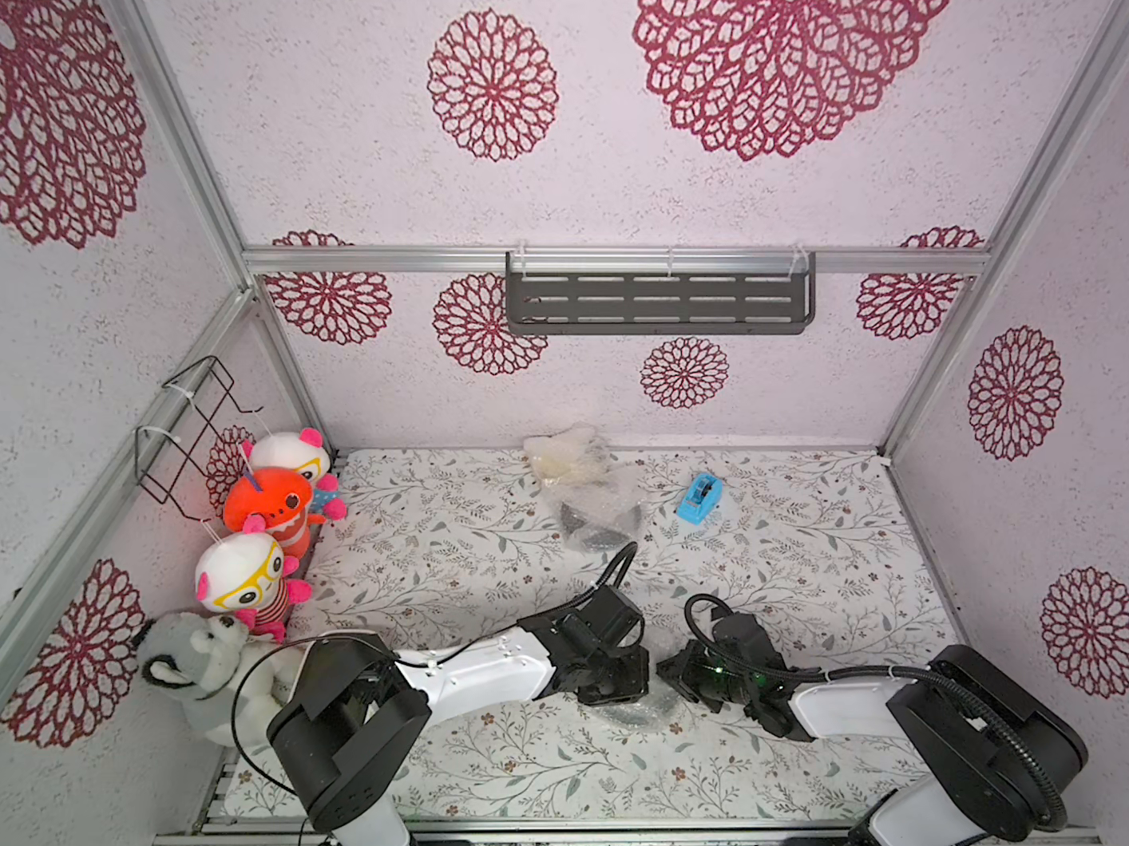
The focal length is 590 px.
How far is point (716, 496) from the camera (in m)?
1.130
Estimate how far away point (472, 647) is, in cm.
56.5
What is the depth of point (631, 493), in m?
1.094
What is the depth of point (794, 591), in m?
1.026
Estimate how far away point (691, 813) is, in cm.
80.6
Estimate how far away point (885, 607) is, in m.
1.008
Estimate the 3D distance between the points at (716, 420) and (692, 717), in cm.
61.7
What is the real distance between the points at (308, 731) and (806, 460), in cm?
106.0
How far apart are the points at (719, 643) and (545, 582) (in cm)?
37.7
